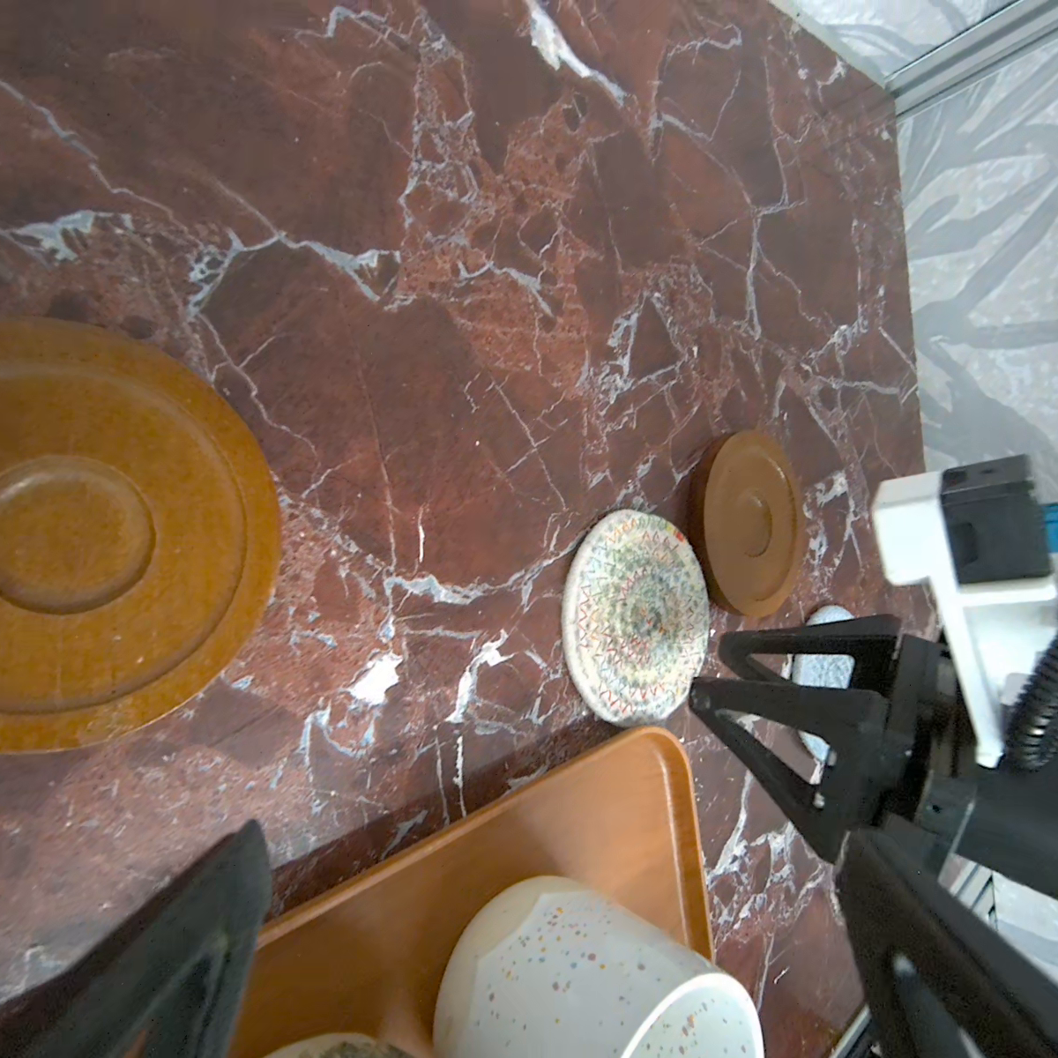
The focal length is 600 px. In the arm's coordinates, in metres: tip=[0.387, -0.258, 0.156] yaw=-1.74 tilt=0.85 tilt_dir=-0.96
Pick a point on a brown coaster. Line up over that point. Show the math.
Brown coaster: pixel (17, 504)
Spot straight below the gripper: (283, 716)
Error right in the image ≈ -0.073 m
Error up in the image ≈ 0.063 m
Image right, in the arm's axes = (cos(yaw), sin(yaw)) = (cos(-1.74), sin(-1.74)) = (-0.168, -0.986)
Image up, in the arm's axes = (-sin(yaw), cos(yaw)) = (0.986, -0.168)
Move = error right · image right + error up · image up = -0.073 · (-0.168, -0.986) + 0.063 · (0.986, -0.168) = (0.074, 0.061) m
Target = tip + move = (0.387, -0.258) + (0.074, 0.061) = (0.461, -0.197) m
Distance to move = √(0.074² + 0.061²) = 0.096 m
Lined up before the move (within 0.02 m)? 0.096 ≥ 0.02, so no
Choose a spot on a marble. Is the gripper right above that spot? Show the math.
Marble: pixel (510, 244)
Spot straight below the gripper: (283, 716)
Error right in the image ≈ 0.090 m
Error up in the image ≈ 0.188 m
Image right, in the arm's axes = (cos(yaw), sin(yaw)) = (cos(-1.74), sin(-1.74)) = (-0.168, -0.986)
Image up, in the arm's axes = (-sin(yaw), cos(yaw)) = (0.986, -0.168)
Move = error right · image right + error up · image up = 0.090 · (-0.168, -0.986) + 0.188 · (0.986, -0.168) = (0.170, -0.120) m
Target = tip + move = (0.387, -0.258) + (0.170, -0.120) = (0.557, -0.378) m
Distance to move = √(0.170² + (-0.120)²) = 0.208 m
Lined up (within 0.02 m)? 0.208 ≥ 0.02, so no
